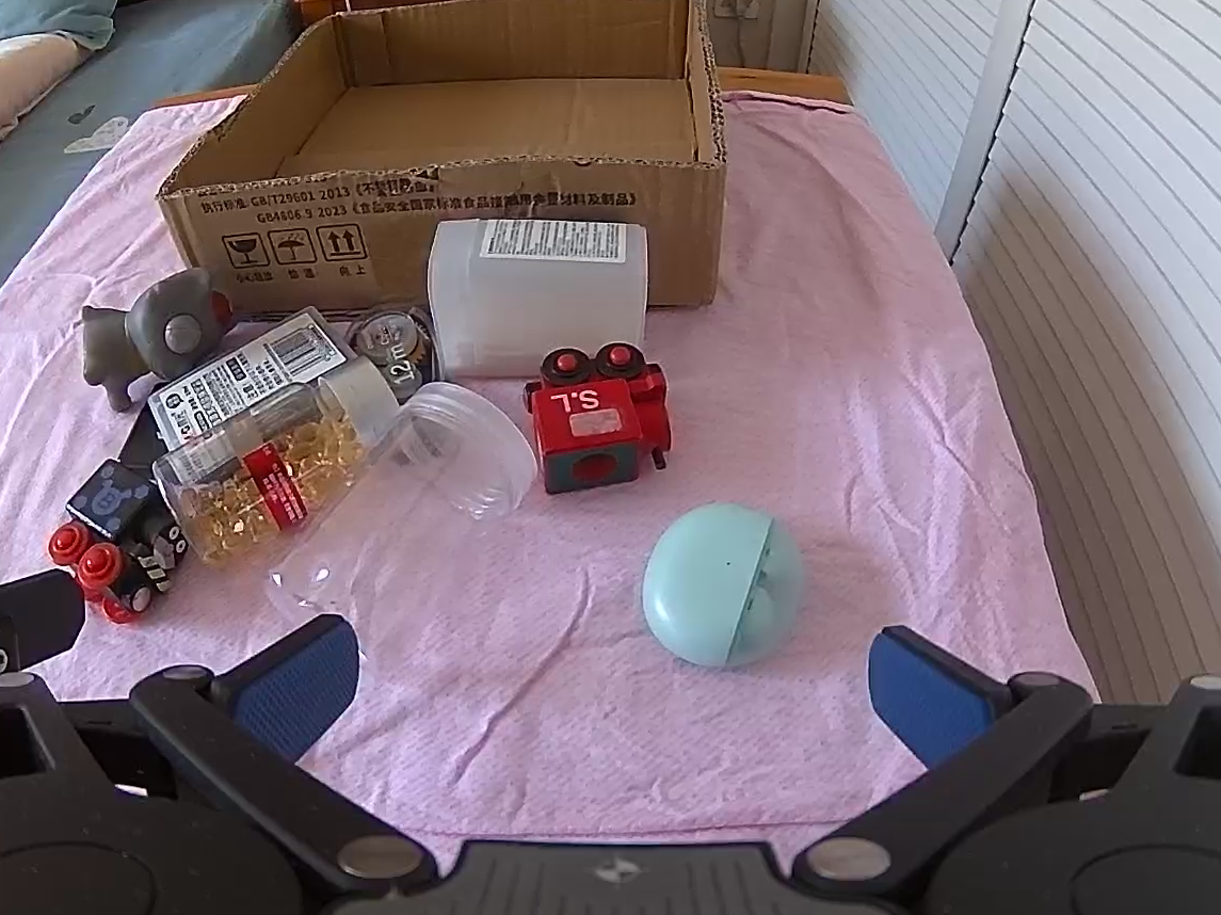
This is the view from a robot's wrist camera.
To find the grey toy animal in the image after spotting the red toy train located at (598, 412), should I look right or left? left
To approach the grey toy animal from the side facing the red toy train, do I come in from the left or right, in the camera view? right
